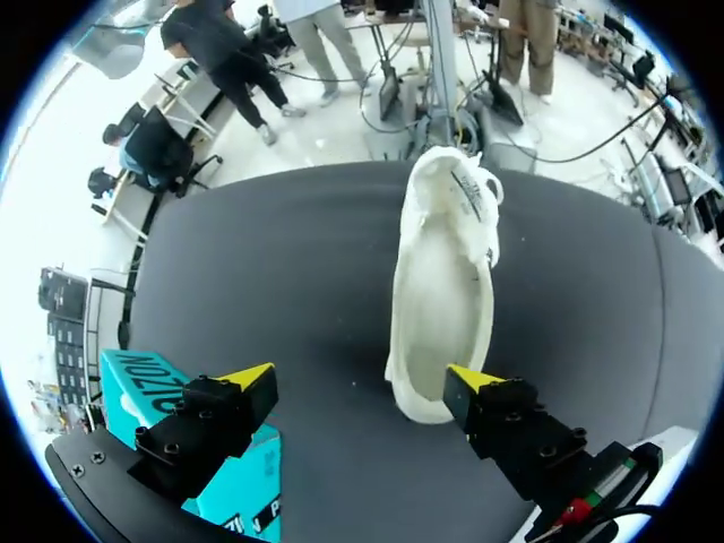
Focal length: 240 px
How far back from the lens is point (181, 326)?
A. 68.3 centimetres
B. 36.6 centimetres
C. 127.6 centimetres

B

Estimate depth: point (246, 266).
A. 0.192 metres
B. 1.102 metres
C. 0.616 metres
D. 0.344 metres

D

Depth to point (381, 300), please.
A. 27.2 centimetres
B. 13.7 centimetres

A

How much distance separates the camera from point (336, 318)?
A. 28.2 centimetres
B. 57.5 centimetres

A

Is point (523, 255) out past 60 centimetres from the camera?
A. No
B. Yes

A

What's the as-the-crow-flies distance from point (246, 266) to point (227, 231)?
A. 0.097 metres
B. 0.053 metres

A

